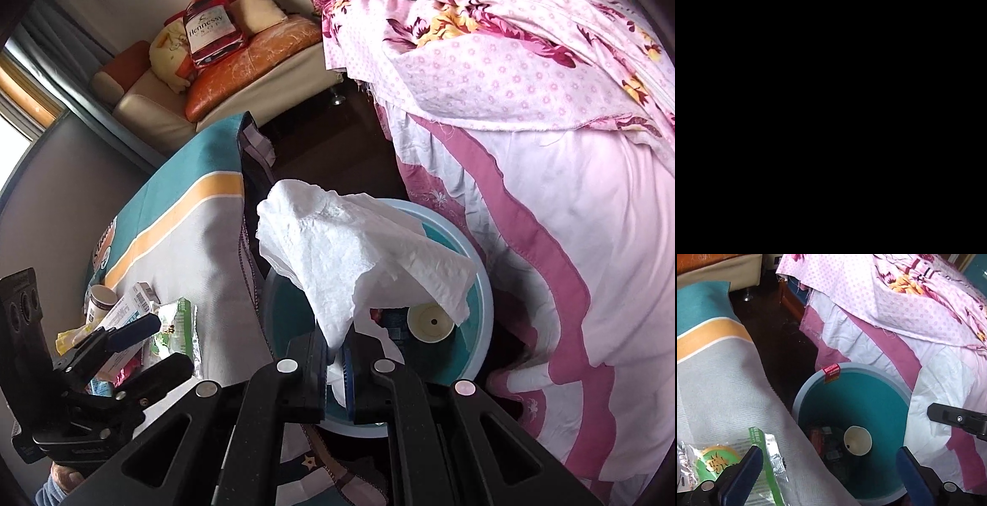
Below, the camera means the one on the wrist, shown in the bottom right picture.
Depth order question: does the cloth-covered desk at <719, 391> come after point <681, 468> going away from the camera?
Yes
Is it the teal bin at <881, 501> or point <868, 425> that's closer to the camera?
The teal bin at <881, 501>
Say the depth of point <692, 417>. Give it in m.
0.148 m
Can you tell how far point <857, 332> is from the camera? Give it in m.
0.449 m
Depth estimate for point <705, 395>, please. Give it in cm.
16.4 cm
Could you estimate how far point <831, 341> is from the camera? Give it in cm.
50.8 cm
